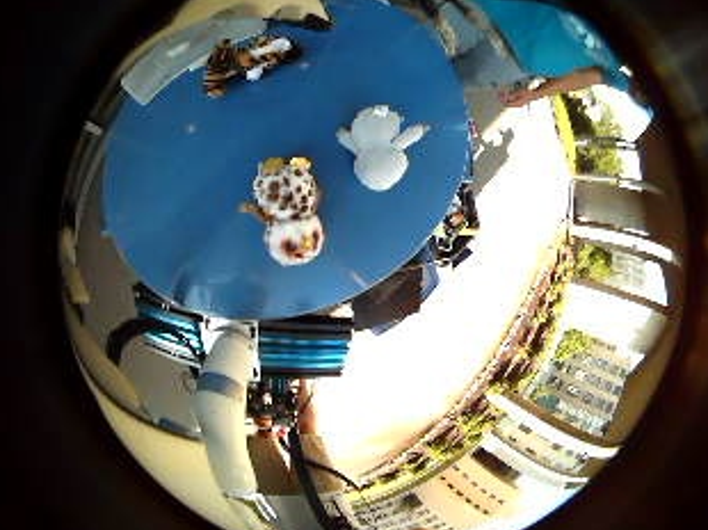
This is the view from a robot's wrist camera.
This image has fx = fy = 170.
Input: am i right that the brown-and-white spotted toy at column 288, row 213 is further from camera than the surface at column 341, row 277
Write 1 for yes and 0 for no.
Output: 0
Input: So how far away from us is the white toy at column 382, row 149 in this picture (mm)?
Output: Approximately 230 millimeters.
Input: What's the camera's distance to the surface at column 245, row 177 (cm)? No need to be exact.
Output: Approximately 23 centimeters.
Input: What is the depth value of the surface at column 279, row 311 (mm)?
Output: Approximately 317 millimeters.
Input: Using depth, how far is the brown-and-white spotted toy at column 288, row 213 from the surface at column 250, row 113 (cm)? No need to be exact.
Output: Approximately 22 centimeters.
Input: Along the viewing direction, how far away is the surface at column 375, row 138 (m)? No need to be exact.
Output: Approximately 0.22 meters.
